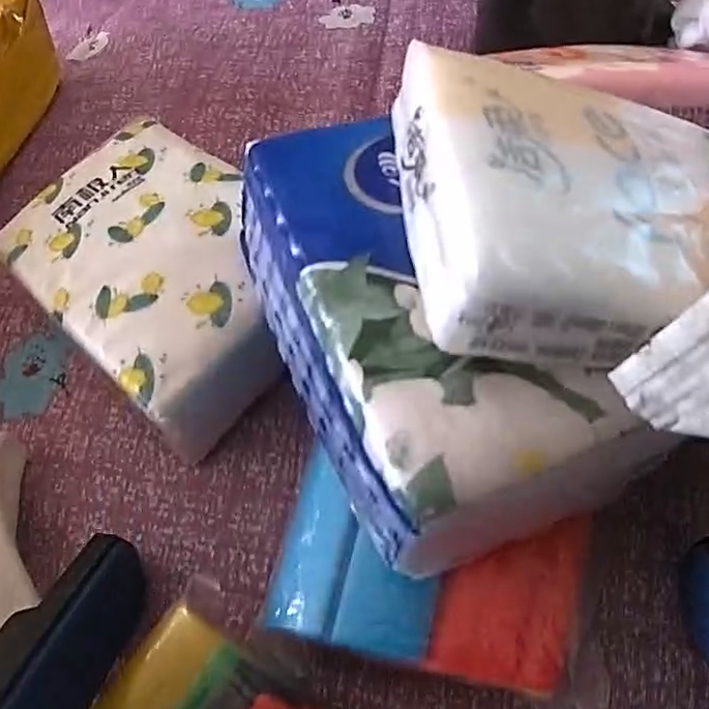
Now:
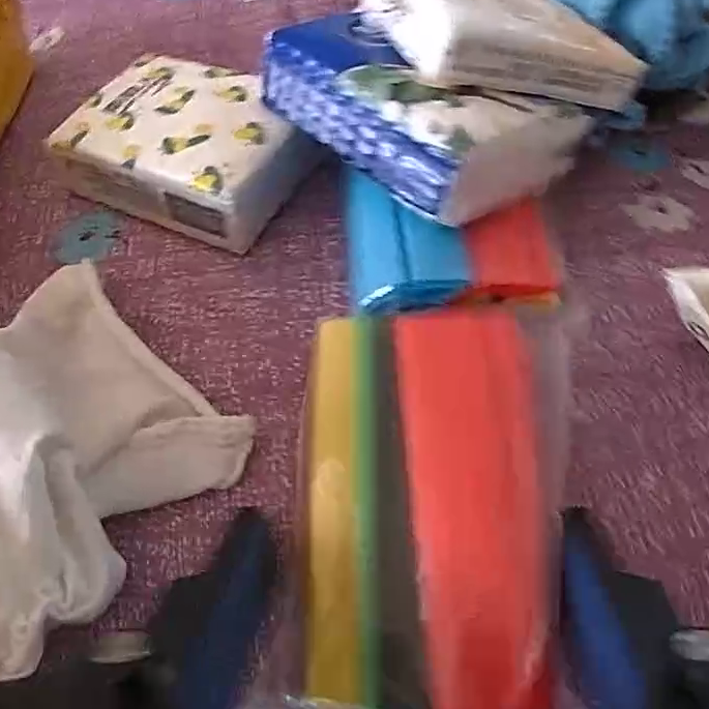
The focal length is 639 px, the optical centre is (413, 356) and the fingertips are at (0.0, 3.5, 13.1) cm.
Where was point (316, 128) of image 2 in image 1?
[276, 330]
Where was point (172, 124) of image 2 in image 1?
[118, 263]
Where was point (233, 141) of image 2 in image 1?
[183, 314]
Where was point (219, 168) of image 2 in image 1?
[155, 361]
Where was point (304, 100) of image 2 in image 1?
[268, 278]
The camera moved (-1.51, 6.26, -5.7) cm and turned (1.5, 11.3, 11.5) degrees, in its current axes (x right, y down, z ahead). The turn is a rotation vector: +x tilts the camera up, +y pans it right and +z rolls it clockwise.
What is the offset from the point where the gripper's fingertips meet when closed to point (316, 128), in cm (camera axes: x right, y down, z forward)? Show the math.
Same point in image 1: (276, 330)
Lens distortion: small
Without the rotation = (276, 330) rotated by (-1.5, -11.3, -11.5) degrees = (136, 388)
Parallax in y = 388 - 128 = 260 px
Pixels from centre = 388 - 356 = 32 px
Depth = (focal length × move down - pixels from centre × move ahead) / parallax = (639 × 6.26 - 32 × (-5.7)) / 260 = (4000.14 - (-182.4)) / 260 = 4182.54 / 260 = 16.1 cm
Right of the camera ≈ -2.6 cm
Down from the camera ≈ -6.1 cm
From the fingertips = (right, down, depth) - fingertips = (-2.6, -6.1, 16.1) - (0.0, 3.5, 13.1) = (-2.6, -9.6, 3.0) cm
Between the fingers? no
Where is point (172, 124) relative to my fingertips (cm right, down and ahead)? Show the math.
Same point in image 1: (118, 263)
Lens distortion: noticeable, but triangulation still works here
Without the rotation = (118, 263) rotated by (-1.5, -11.3, -11.5) degrees = (-64, 351)
Parallax in x = -64 - 172 = -236 px
Pixels from centre = -64 - 413 = -477 px
Depth = (focal length × move right - pixels from centre × move ahead) / parallax = (639 × (-1.51) - (-477) × (-5.7)) / (-236) = (-964.89 - 2718.9) / (-236) = -3683.79 / (-236) = 15.6 cm
Right of the camera ≈ -6.5 cm
Down from the camera ≈ -6.3 cm
From the fingertips = (right, down, depth) - fingertips = (-6.5, -6.3, 15.6) - (0.0, 3.5, 13.1) = (-6.5, -9.8, 2.5) cm
Between the fingers? no
